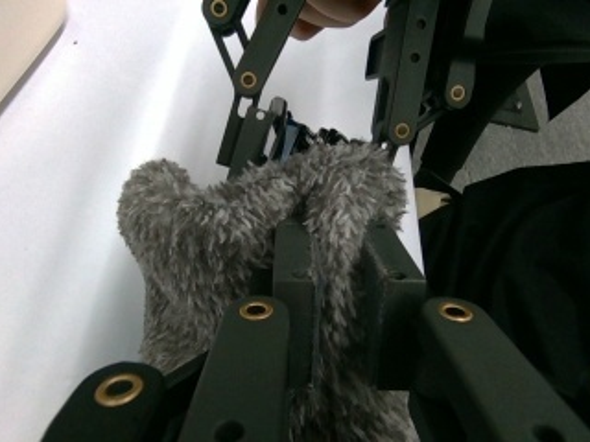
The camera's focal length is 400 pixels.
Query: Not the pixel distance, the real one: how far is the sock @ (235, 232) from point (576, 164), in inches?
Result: 18.6 in
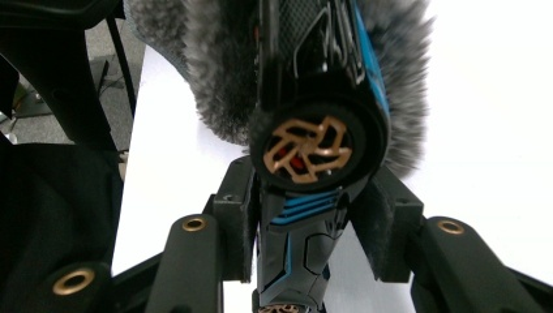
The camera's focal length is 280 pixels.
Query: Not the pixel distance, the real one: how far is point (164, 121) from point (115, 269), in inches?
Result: 4.3 in
